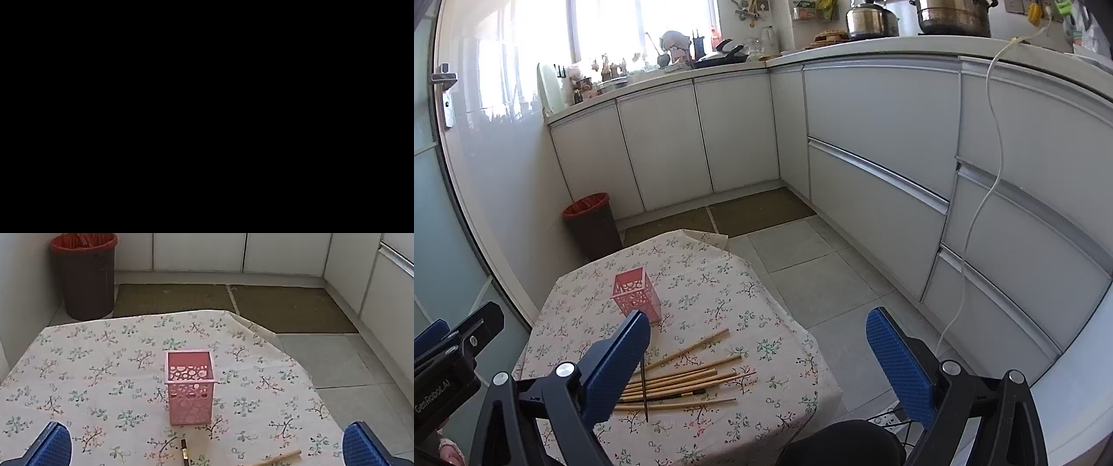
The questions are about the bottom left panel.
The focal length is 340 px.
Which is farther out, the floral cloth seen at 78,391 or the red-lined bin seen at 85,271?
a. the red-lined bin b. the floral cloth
a

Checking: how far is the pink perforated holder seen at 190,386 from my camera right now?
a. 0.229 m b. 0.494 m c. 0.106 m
b

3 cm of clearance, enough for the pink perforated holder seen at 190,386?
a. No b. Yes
a

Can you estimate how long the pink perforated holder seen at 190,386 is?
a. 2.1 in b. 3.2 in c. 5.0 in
c

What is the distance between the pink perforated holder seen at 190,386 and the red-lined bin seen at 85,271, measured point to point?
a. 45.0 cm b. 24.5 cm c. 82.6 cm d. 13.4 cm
c

